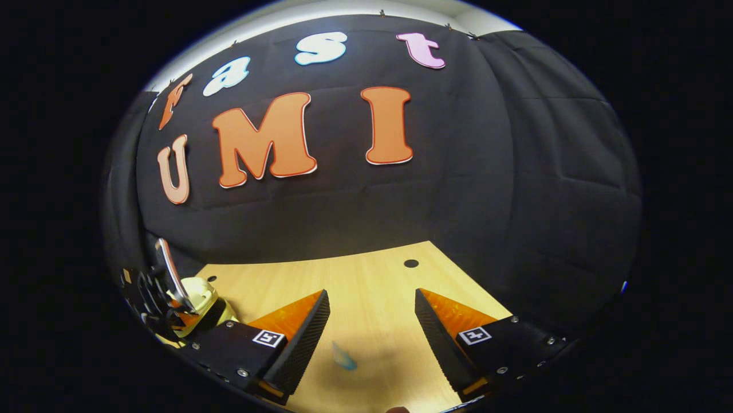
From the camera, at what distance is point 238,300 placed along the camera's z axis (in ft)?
1.404

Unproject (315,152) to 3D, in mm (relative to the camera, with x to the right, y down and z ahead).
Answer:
(-153, -201, 511)

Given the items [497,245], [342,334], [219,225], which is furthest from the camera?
[497,245]

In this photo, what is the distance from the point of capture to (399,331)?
33.4 cm

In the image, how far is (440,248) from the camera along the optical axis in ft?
2.482

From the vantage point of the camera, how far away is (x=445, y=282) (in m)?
0.482

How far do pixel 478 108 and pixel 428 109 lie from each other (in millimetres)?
232

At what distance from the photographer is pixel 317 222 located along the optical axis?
612 millimetres

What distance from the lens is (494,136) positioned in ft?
1.723

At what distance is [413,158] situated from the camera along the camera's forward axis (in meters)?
0.573

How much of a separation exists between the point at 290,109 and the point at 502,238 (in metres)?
0.948

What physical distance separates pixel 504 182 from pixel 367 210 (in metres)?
0.559

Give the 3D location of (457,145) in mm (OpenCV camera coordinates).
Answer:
(333, -274, 577)

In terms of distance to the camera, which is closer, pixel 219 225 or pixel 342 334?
pixel 342 334

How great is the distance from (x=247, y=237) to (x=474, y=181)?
92.7cm

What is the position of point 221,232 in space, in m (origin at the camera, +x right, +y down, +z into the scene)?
(-0.570, 0.091, 0.555)

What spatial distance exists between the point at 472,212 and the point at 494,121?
44.7 cm

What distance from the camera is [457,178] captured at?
63.1cm

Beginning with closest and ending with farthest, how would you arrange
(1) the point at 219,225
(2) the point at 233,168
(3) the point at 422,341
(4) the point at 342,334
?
(3) the point at 422,341 → (4) the point at 342,334 → (2) the point at 233,168 → (1) the point at 219,225

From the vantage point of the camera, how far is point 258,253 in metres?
0.624

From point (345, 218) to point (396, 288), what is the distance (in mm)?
307

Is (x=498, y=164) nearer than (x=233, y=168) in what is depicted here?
No

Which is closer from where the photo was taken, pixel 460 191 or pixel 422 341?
pixel 422 341
